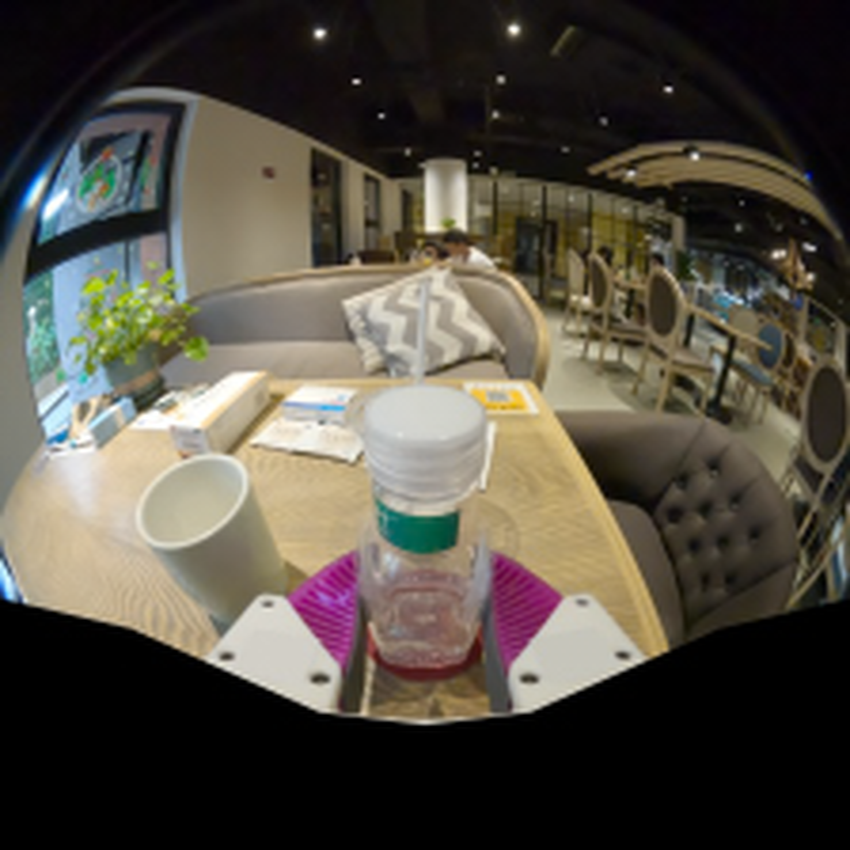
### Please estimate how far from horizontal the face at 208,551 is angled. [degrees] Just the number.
90

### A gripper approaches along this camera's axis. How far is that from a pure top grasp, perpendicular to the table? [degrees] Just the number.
58

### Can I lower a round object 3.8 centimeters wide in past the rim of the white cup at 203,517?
yep

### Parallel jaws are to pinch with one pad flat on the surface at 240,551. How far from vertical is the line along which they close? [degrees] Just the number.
88

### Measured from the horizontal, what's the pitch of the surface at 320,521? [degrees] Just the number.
0

